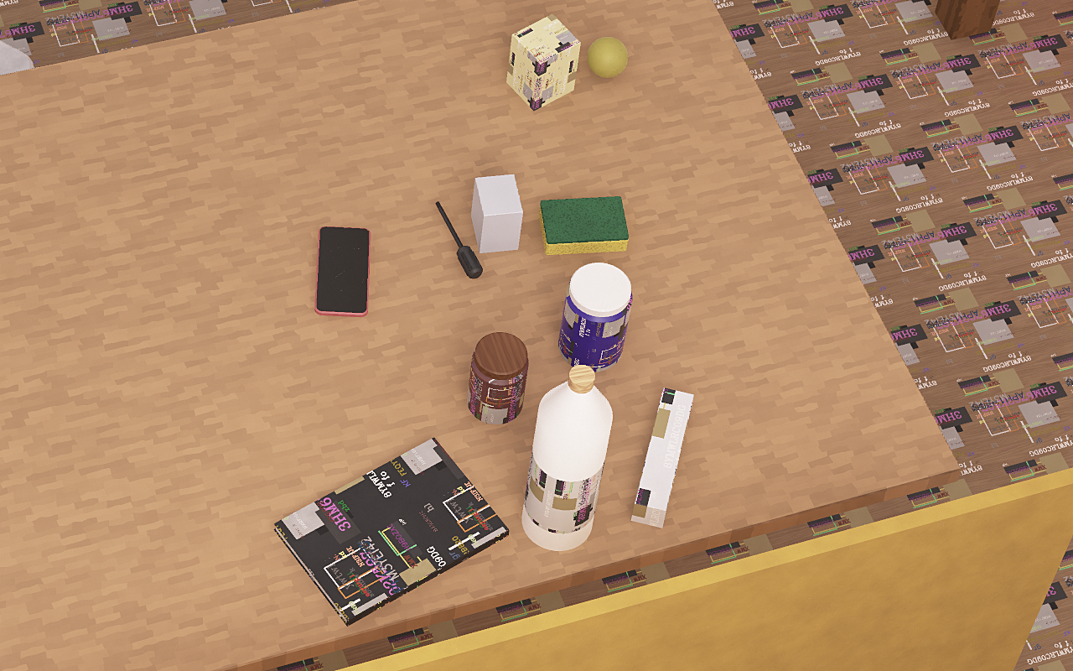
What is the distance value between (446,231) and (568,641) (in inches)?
31.99

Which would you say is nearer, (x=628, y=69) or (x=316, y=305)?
(x=316, y=305)

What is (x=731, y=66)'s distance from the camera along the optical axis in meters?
4.070

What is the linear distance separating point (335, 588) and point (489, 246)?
56.5cm

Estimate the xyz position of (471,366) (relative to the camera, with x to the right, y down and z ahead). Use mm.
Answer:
(-81, 39, 3619)

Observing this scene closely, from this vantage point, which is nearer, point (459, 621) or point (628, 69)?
point (628, 69)

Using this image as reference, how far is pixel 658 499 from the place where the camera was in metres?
3.581

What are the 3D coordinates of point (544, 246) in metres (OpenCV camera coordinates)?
(0.011, -0.118, 3.844)

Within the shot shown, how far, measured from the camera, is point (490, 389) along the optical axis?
360.9 centimetres

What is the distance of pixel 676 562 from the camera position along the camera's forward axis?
15.305 ft

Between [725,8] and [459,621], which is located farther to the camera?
[725,8]

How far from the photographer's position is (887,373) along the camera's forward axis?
377.7 cm

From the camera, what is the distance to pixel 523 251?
12.610 feet

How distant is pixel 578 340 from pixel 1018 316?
155.1cm

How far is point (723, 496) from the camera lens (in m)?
3.640

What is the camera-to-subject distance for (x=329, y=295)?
3762mm

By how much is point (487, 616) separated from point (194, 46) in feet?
3.573
